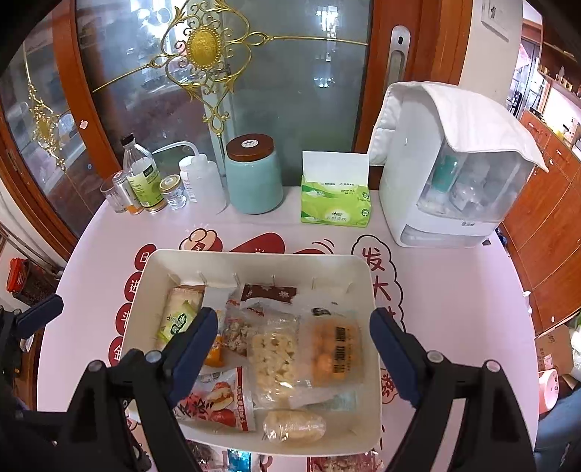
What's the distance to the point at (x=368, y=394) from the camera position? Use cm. The point at (x=368, y=394) sits about 20.2 centimetres away.
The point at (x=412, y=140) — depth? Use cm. 28.1 centimetres or so.
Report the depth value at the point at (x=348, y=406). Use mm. It's roughly 230 millimetres from the lens.
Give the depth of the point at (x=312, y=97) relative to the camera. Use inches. The depth is 15.0 inches.
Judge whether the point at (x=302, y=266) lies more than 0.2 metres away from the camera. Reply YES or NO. YES
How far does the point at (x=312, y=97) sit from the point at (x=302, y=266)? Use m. Best guess: 0.322 metres.
